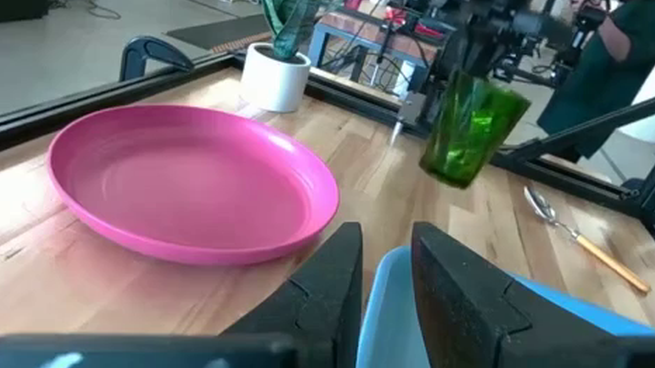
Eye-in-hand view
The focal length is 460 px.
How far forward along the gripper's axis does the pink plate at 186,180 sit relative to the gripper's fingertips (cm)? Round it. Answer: Still 31 cm.
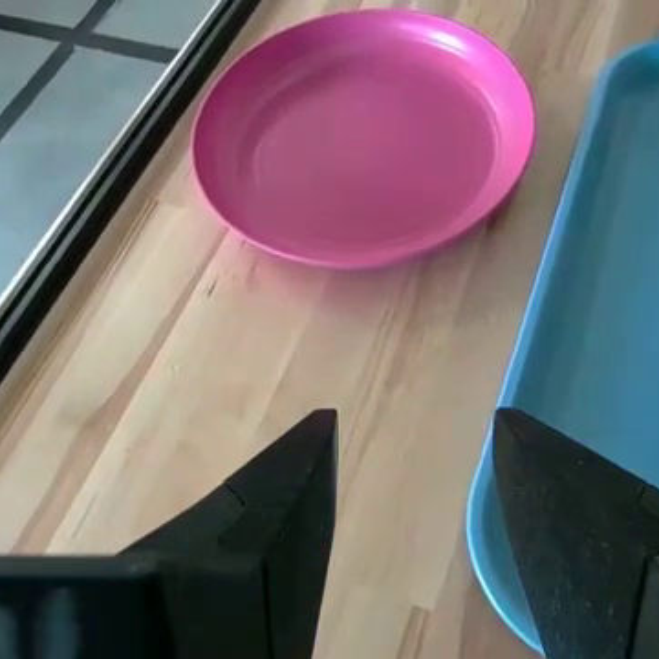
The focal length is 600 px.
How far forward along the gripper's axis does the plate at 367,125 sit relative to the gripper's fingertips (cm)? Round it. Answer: Still 40 cm.
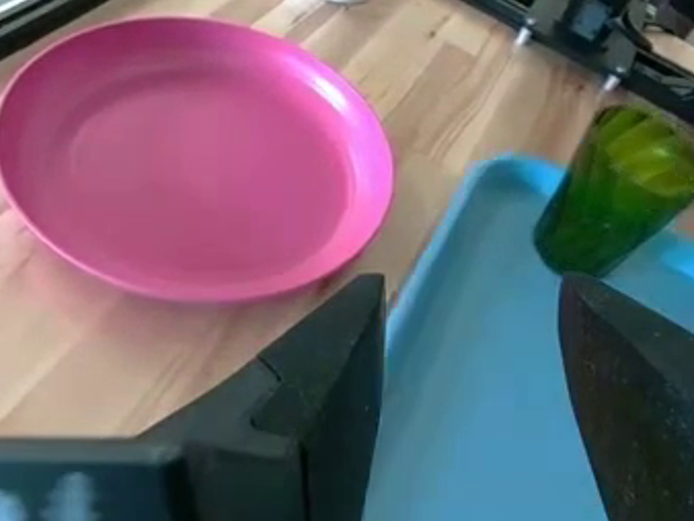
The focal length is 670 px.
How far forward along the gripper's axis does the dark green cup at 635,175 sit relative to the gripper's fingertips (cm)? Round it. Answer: Still 35 cm.
